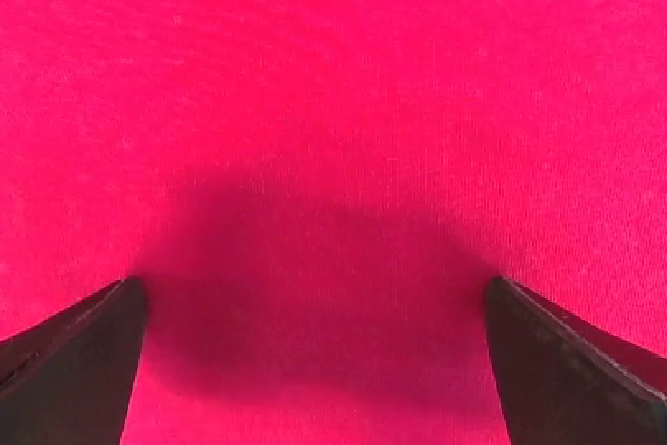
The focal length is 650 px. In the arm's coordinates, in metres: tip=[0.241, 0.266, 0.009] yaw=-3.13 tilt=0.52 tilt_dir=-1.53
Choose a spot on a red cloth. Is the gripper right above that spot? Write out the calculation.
Red cloth: at (313, 71)
Going straight down, the gripper lands at: (312, 293)
Error right in the image ≈ 0.001 m
Error up in the image ≈ 0.051 m
Image right, in the arm's axes = (cos(yaw), sin(yaw)) = (cos(-3.13), sin(-3.13)) = (-1.000, -0.012)
Image up, in the arm's axes = (-sin(yaw), cos(yaw)) = (0.012, -1.000)
Move = error right * image right + error up * image up = 0.001 * (-1.000, -0.012) + 0.051 * (0.012, -1.000) = (0.000, -0.051) m
Target = tip + move = (0.241, 0.266) + (0.000, -0.051) = (0.241, 0.215) m
Distance to move = sqrt(0.000^2 + (-0.051)^2) = 0.051 m
Lined up (within 0.02 m)? 0.051 >= 0.02, so no
